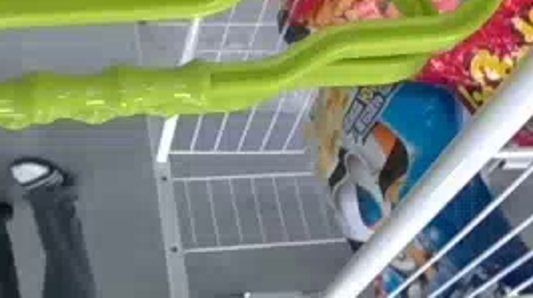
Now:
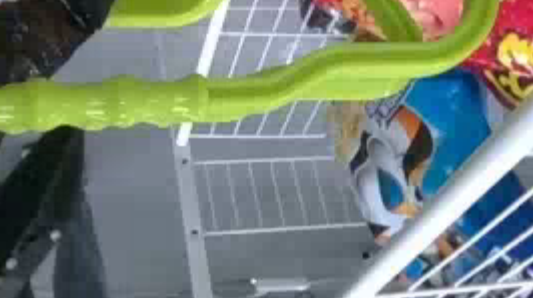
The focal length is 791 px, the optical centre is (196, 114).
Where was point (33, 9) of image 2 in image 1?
moved
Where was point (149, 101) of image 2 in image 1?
moved
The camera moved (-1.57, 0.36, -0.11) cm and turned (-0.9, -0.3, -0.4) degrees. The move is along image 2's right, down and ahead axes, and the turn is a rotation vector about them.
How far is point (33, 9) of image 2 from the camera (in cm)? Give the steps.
Match in image 1: it moved, so can't triangulate
Depth by eye ≈ 22.9 cm
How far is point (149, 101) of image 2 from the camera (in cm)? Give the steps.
Match in image 1: it moved, so can't triangulate
Depth by eye ≈ 16.2 cm
